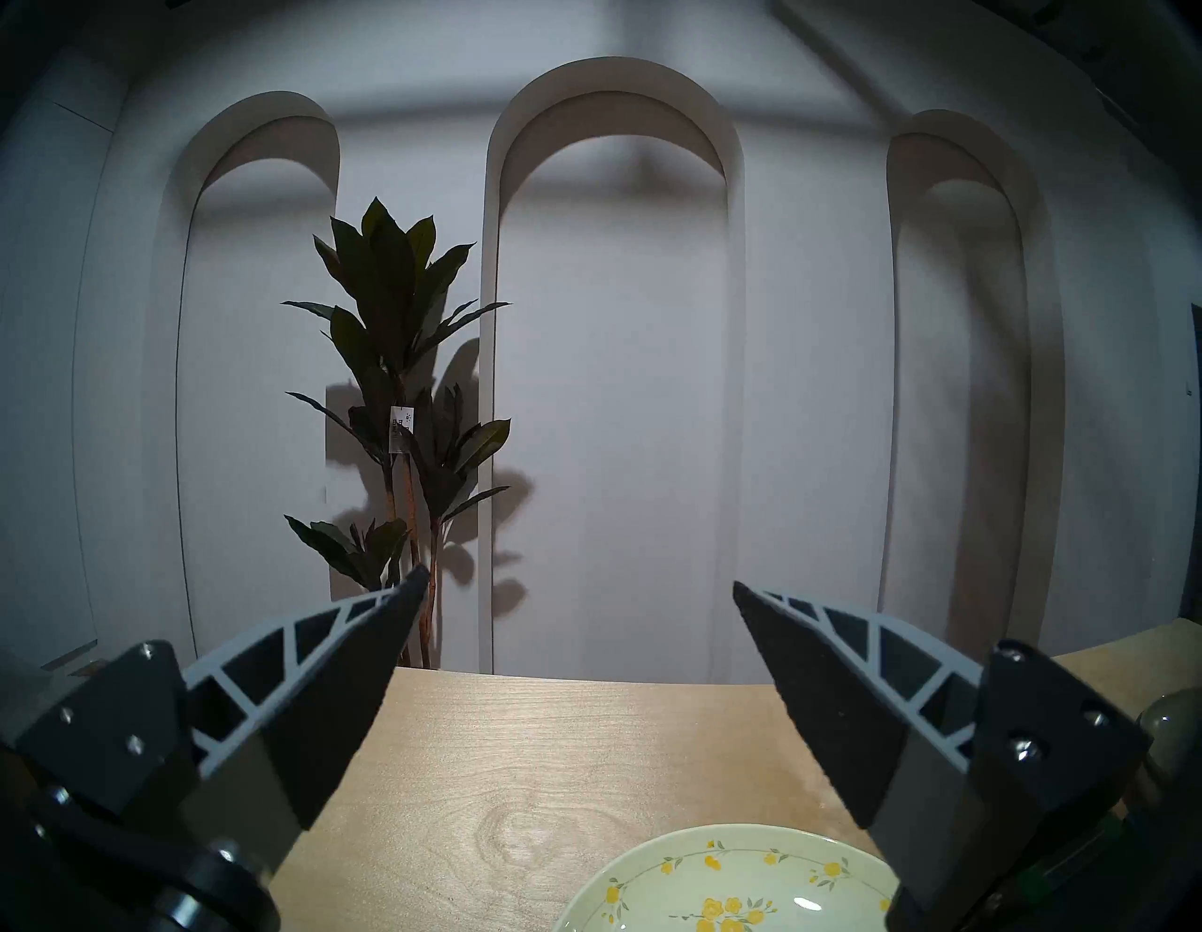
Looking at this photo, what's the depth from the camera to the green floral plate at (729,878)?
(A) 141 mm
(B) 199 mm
B
